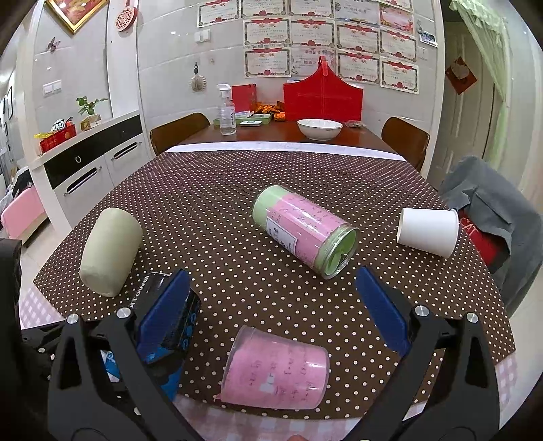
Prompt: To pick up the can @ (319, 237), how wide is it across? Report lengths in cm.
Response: Somewhere near 6.4 cm.

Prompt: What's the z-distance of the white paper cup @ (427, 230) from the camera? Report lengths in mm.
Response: It's 233 mm away.

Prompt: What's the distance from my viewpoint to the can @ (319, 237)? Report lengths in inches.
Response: Estimated at 8.5 in.

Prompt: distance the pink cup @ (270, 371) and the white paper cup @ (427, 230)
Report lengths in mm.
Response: Just about 261 mm.

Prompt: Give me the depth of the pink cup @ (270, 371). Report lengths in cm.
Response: 10.8 cm or so.

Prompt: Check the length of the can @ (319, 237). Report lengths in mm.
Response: Around 147 mm long.

